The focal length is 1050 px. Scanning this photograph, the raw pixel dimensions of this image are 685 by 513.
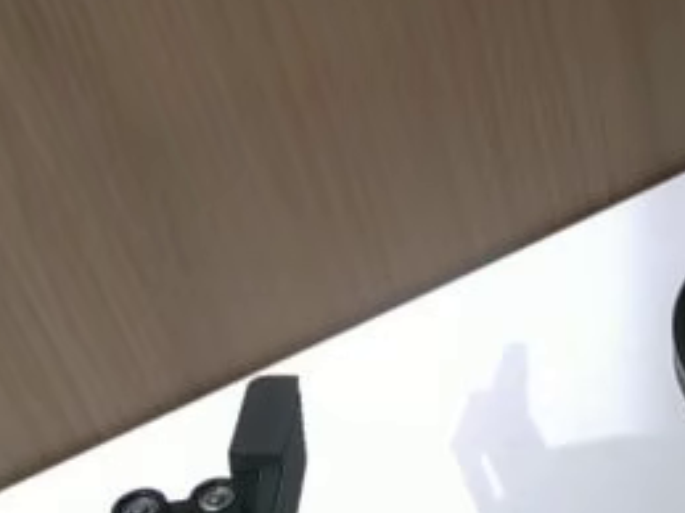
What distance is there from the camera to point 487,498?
0.326 meters

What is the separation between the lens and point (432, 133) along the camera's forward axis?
1.317 feet

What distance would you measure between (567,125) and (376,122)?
0.277 ft

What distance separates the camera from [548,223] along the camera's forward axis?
0.441m

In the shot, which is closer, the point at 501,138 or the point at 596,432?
the point at 596,432

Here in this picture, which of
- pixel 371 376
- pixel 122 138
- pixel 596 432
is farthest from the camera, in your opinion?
pixel 371 376

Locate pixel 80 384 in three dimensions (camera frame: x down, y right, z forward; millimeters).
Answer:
(46, -95, 401)

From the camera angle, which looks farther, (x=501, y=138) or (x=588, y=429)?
(x=501, y=138)

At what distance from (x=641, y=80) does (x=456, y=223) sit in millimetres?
99

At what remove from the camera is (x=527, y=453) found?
337 mm

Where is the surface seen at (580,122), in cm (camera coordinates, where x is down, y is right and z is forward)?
(-5.5, 9.9, 42.3)

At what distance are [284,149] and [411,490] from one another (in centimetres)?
13.0

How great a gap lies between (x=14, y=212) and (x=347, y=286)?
0.418 ft

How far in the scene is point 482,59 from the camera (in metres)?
0.395

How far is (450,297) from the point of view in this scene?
41.9 cm

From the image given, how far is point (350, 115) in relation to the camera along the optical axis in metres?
0.387

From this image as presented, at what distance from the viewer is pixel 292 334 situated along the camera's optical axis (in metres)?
0.421

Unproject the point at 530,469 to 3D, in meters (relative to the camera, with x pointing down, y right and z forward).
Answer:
(0.068, 0.060, 0.331)

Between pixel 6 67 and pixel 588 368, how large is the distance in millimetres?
217

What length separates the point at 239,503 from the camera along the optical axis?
15.4 centimetres

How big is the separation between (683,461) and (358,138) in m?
0.166

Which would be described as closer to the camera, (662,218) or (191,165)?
(191,165)

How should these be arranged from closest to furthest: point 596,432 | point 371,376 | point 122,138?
point 596,432 → point 122,138 → point 371,376
